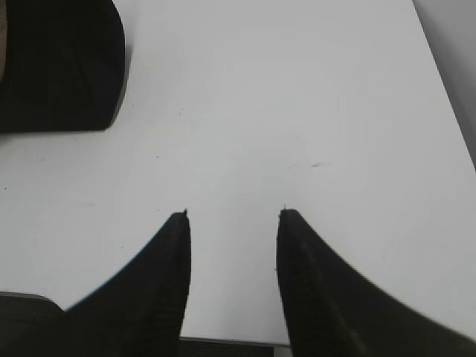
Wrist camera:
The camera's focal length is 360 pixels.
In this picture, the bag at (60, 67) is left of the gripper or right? From what I can see, left.
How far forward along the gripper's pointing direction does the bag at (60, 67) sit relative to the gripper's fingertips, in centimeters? Around 27.3 centimeters to go.
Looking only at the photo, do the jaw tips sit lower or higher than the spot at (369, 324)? In the photo, the jaw tips appear higher than the spot at (369, 324).
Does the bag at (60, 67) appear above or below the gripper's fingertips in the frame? The bag at (60, 67) appears above the gripper's fingertips in the frame.
